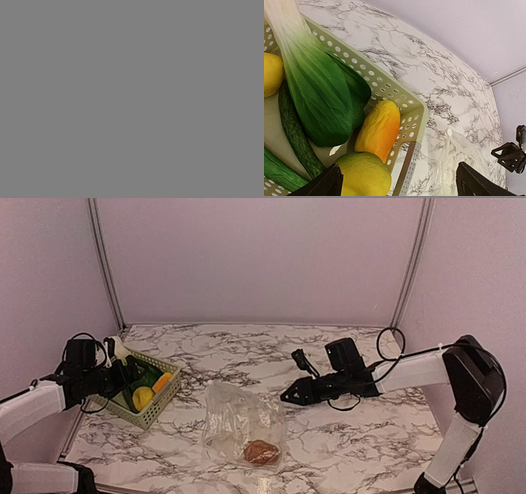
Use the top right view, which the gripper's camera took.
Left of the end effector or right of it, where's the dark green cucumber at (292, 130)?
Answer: Left
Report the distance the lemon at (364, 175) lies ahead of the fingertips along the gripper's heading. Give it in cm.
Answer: 1.7 cm
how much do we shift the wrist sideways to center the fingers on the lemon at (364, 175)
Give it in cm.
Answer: 3.4 cm to the left
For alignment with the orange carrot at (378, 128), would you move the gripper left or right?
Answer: Left
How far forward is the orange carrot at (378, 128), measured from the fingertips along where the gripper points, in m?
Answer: 0.088 m
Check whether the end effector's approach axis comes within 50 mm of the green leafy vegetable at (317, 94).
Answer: No
